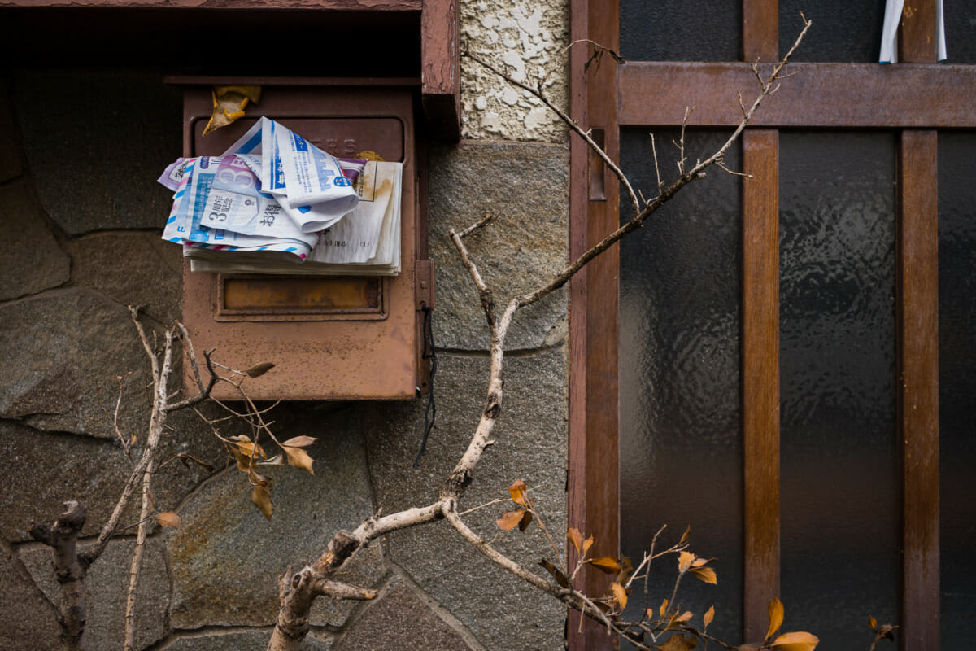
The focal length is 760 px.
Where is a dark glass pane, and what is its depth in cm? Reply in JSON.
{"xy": [682, 375], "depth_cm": 93.8}
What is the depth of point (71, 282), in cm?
87.9
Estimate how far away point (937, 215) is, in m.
0.941
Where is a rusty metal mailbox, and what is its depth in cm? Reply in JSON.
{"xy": [318, 307], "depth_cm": 76.8}
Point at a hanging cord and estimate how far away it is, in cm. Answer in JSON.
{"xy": [433, 370], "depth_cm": 84.9}
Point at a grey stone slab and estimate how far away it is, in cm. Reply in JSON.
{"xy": [265, 548], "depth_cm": 86.6}
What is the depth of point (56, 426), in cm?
87.3
